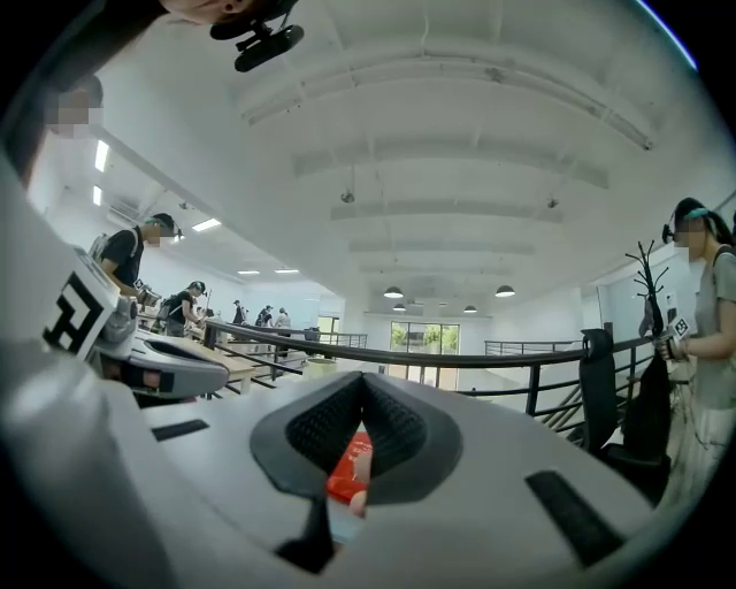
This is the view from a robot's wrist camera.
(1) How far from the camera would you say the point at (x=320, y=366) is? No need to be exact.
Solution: 32 inches
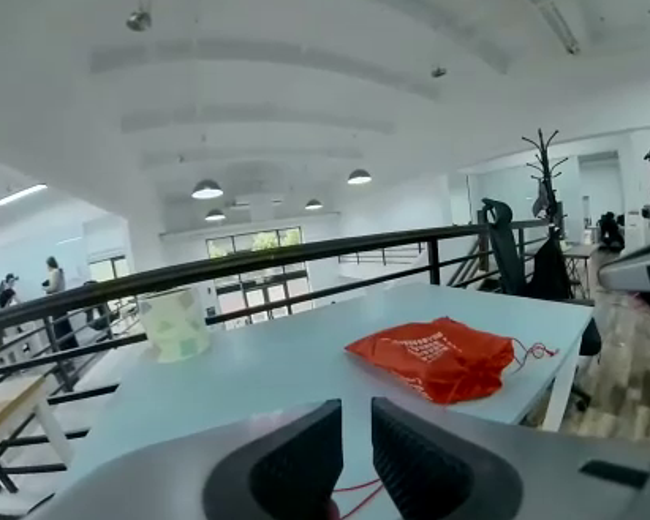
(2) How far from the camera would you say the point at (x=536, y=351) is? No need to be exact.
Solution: 13 inches
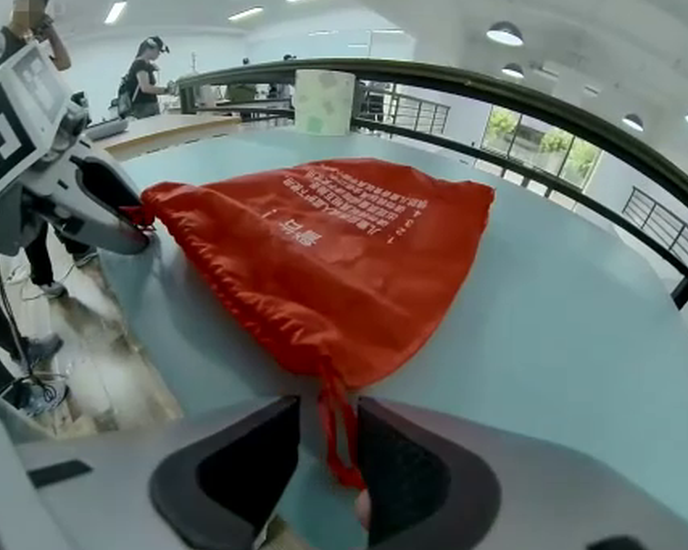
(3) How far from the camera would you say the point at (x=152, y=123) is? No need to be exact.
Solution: 40 inches
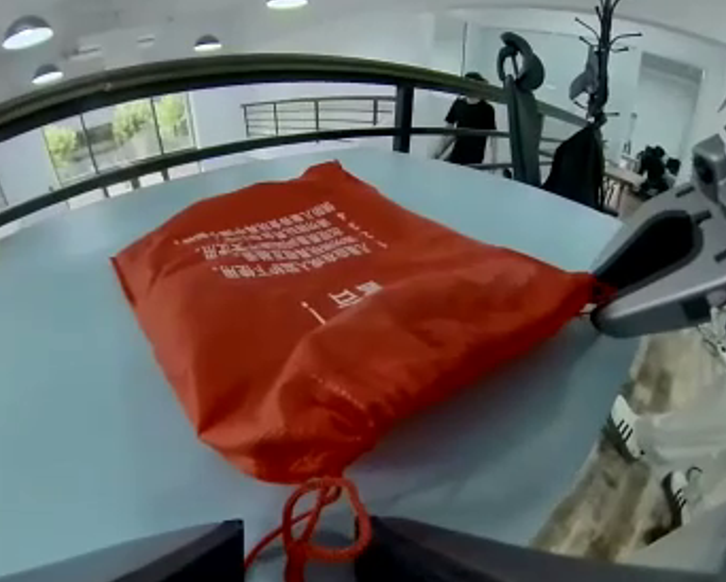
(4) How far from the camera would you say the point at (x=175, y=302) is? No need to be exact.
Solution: 6 inches
